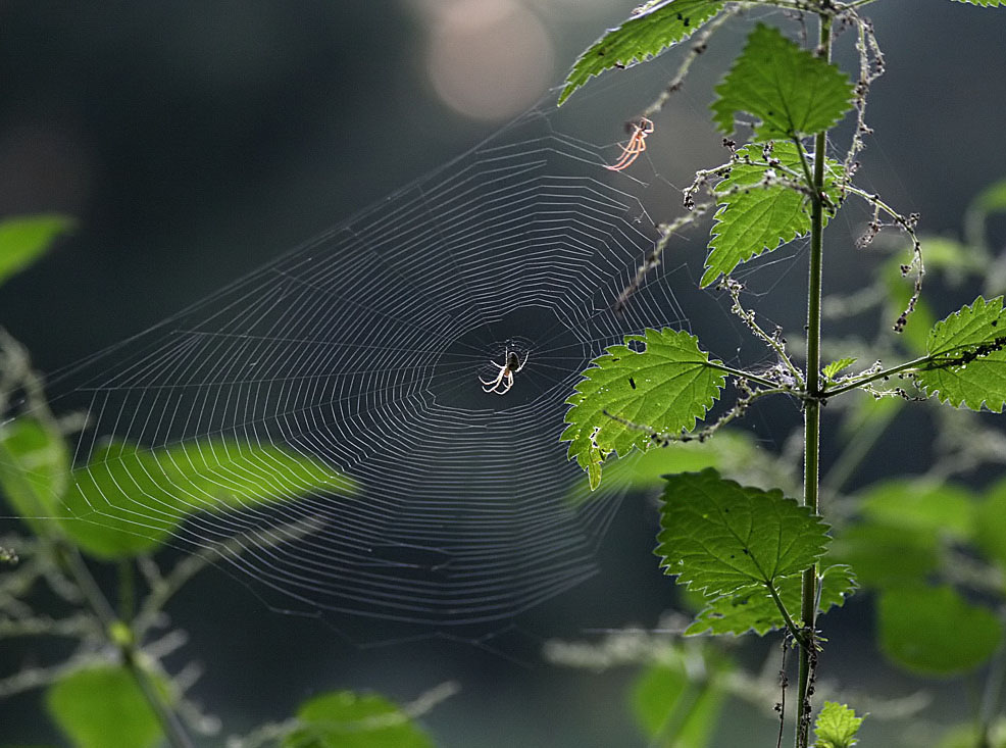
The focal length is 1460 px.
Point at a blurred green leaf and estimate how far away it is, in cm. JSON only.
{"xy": [181, 490], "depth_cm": 43.9}
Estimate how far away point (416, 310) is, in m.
0.618
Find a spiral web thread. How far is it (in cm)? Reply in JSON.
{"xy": [406, 390], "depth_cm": 65.7}
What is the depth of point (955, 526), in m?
0.522
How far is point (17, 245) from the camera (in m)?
0.478
